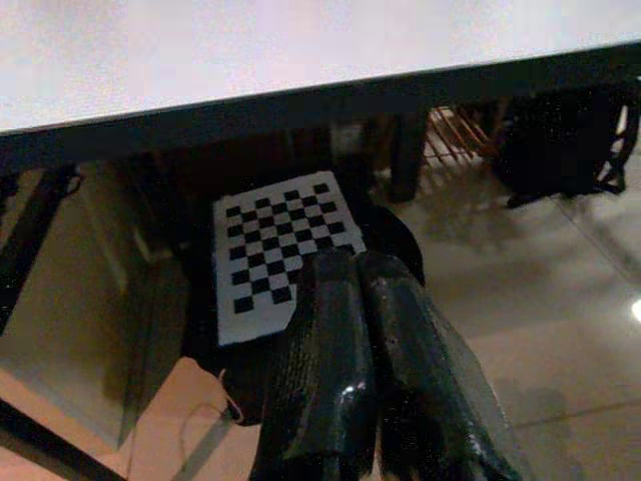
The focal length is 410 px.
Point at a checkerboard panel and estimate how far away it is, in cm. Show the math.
Pixel: (281, 251)
Edges: (214, 275), (361, 234)
Apparent size = sqrt((361 - 214)^2 + (275 - 234)^2) = 153 px
Physical size: about 28.3 cm
Distance = focal length * physical size / apparent size = 410 * 28.3 / 153 = 75.8 cm
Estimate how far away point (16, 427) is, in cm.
40.3
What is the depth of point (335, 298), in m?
0.070
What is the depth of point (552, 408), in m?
0.760
